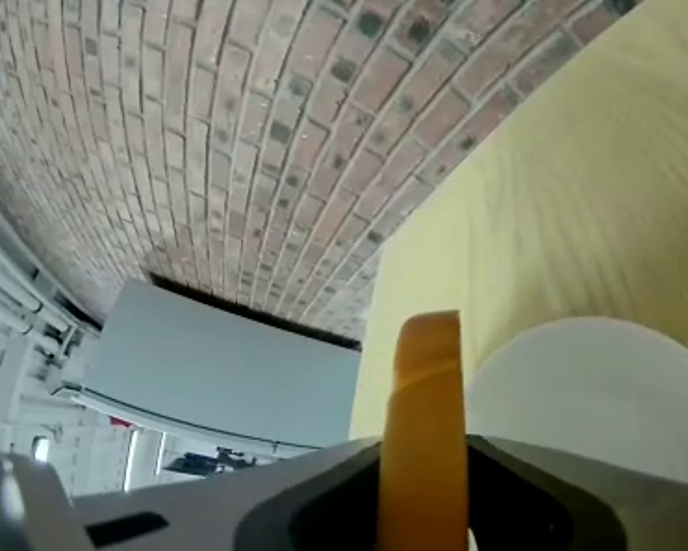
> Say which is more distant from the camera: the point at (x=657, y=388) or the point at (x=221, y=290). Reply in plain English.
The point at (x=221, y=290) lies farther out.
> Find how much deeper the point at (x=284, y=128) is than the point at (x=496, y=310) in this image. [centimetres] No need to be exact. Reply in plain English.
Looks like 39cm.
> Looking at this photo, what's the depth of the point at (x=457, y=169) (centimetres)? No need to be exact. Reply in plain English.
The camera is 33cm from the point at (x=457, y=169).
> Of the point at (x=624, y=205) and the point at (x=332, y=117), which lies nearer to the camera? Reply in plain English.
Looks like the point at (x=624, y=205).
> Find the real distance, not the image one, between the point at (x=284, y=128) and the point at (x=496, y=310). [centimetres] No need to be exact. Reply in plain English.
approx 56cm
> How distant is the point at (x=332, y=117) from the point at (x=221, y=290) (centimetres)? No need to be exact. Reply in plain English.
104cm
